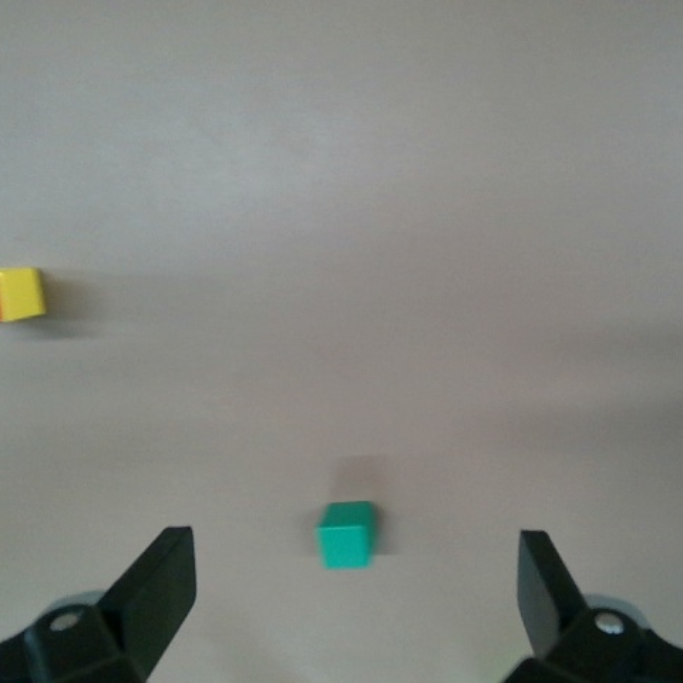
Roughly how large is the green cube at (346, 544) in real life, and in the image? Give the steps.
Actual size: about 6.5 cm
Edge pixels: (346, 503), (346, 568)
Apparent size = 568 - 503 = 65 px
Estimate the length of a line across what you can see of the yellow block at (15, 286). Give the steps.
Actual size: about 5.0 cm
Edge pixels: (12, 268), (21, 317)
Apparent size = sqrt((21 - 12)^2 + (317 - 268)^2) = 50 px
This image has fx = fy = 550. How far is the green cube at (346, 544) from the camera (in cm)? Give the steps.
Depth = focal length * actual size / apparent size = 550 * 6.5 / 65 = 55.0 cm
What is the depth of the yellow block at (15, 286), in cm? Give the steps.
Depth = focal length * actual size / apparent size = 550 * 5.0 / 50 = 55.0 cm
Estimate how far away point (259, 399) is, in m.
0.58
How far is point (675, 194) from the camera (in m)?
0.49
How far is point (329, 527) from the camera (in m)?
0.55
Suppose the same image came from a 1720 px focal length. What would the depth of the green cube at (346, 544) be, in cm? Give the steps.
Depth = focal length * actual size / apparent size = 1720 * 6.5 / 65 = 172.0 cm
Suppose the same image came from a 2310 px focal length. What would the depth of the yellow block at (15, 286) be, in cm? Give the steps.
Depth = focal length * actual size / apparent size = 2310 * 5.0 / 50 = 231.0 cm
